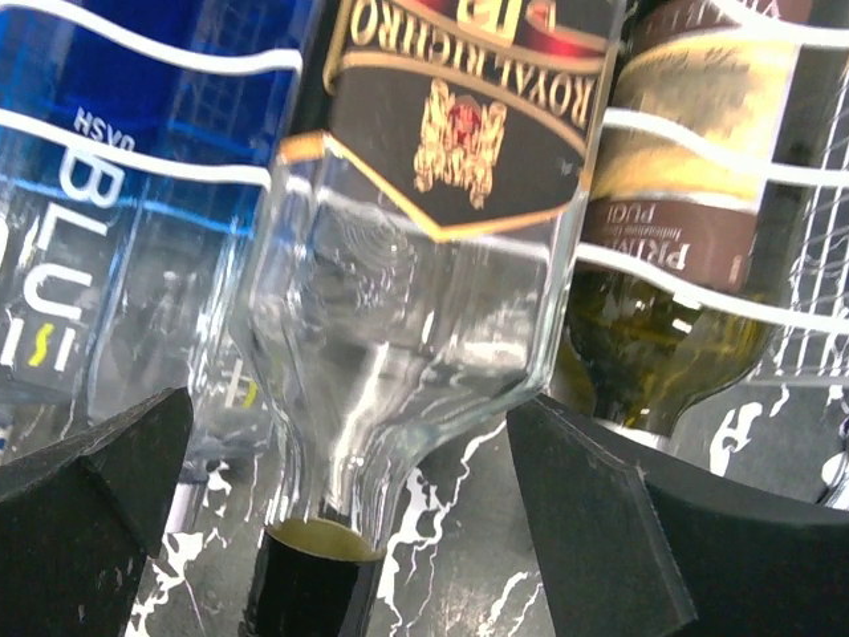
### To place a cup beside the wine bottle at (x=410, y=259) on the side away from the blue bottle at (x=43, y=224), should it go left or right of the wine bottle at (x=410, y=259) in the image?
Right.

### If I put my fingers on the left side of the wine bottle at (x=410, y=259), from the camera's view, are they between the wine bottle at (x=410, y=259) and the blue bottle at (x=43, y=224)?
Yes.

